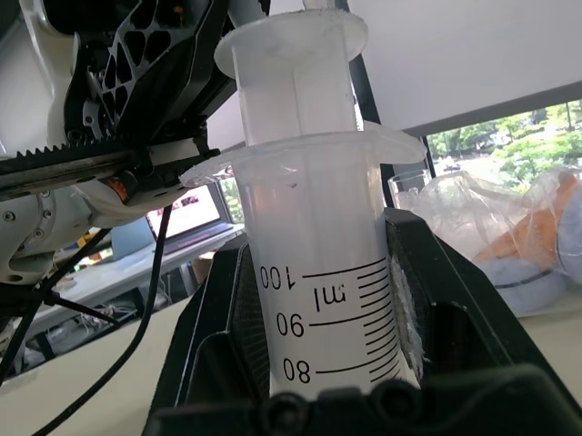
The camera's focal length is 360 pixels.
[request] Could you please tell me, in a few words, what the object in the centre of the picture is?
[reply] A large plastic syringe
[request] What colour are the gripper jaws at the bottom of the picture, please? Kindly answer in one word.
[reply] Black
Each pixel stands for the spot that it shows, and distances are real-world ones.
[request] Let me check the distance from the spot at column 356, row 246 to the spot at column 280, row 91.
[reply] 3.8 centimeters
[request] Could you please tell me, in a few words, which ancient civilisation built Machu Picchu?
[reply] The Inca civilisation
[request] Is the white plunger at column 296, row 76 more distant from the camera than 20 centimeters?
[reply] no
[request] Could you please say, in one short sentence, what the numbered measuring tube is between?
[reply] It is between the two jaws of the gripper.
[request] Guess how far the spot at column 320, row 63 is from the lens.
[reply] 8.0 centimeters
